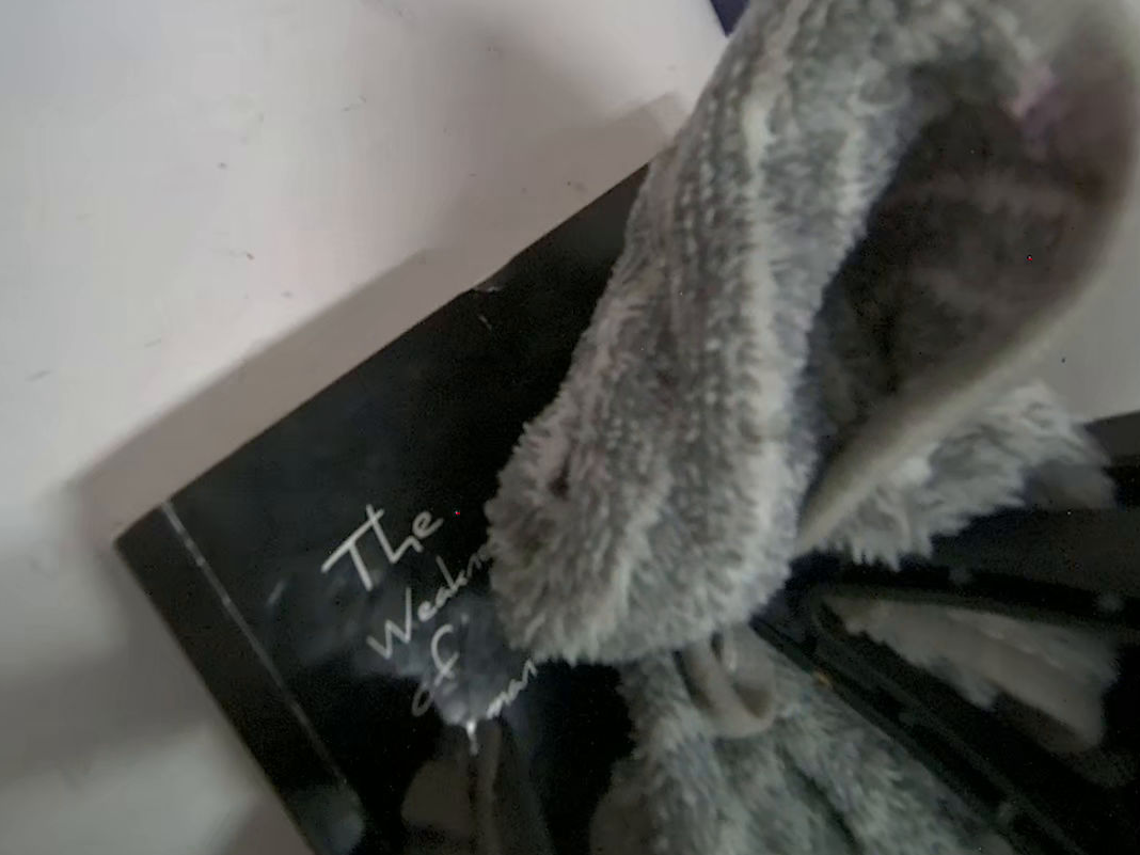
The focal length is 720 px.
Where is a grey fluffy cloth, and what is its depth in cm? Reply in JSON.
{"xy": [885, 195], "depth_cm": 8.1}
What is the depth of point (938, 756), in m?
0.107
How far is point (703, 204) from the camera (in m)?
0.081
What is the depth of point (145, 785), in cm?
9.3
